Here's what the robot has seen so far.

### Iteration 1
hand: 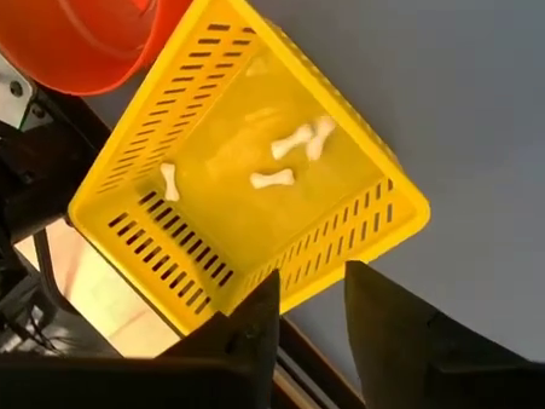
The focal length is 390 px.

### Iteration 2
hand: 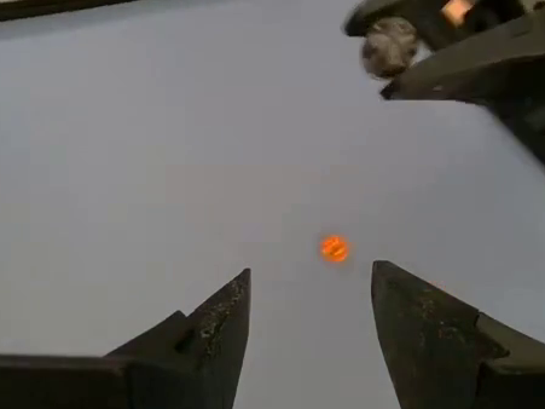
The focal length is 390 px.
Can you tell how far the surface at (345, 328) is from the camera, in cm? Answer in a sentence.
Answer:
It's 32.2 centimeters away.
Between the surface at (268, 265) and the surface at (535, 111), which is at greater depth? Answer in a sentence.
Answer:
The surface at (268, 265) is farther.
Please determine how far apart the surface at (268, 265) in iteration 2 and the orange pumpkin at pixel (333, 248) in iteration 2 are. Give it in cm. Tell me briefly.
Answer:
Close to 6.4 centimeters.
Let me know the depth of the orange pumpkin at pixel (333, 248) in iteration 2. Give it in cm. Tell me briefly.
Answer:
About 35.5 centimeters.
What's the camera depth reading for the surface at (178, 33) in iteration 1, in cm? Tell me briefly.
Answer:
Close to 14.1 centimeters.
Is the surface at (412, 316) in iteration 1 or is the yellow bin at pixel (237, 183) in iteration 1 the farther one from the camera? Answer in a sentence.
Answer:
I think the yellow bin at pixel (237, 183) in iteration 1.
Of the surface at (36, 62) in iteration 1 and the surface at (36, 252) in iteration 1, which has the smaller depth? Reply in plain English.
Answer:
The surface at (36, 62) in iteration 1, by the look of it.
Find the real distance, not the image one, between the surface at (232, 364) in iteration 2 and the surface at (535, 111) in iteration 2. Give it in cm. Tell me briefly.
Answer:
About 16.1 centimeters.
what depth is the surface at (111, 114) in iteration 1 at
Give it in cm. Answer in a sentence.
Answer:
The depth is 24.3 centimeters.
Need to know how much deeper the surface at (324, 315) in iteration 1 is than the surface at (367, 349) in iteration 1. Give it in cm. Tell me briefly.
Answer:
Approximately 16.7 centimeters.
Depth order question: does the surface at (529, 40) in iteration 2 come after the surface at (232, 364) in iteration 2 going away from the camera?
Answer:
Yes
